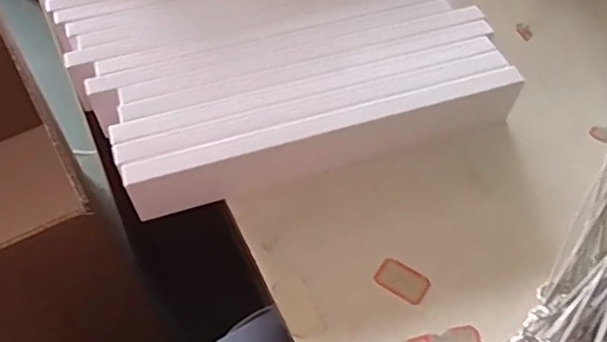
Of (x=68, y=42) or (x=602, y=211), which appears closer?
(x=602, y=211)

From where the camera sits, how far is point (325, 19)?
489 mm

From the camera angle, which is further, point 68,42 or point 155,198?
point 68,42

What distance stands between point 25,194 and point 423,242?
100.4 cm

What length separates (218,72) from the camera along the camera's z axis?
44.9cm

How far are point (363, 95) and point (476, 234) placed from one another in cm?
13.5

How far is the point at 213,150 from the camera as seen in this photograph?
1.338 feet

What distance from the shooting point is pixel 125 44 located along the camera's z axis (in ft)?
1.549

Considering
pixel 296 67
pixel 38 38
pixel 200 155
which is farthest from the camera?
pixel 38 38

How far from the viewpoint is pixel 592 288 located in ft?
1.249

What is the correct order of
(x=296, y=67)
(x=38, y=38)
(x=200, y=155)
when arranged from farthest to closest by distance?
1. (x=38, y=38)
2. (x=296, y=67)
3. (x=200, y=155)

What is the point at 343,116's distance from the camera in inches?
16.81

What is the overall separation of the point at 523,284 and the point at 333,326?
0.137 metres

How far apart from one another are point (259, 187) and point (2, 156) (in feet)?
2.963

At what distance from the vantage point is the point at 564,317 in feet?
1.205

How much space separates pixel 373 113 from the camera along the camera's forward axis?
43.1cm

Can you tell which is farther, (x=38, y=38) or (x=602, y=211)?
(x=38, y=38)

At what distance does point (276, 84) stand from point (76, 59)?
0.534 ft

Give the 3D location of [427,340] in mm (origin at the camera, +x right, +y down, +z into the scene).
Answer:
(82, 112, 377)

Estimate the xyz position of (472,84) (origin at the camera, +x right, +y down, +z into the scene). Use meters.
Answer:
(0.131, -0.067, 0.443)

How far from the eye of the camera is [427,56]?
46.1 cm

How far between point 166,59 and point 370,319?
0.256 m

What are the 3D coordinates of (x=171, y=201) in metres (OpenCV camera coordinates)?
(-0.098, 0.022, 0.426)
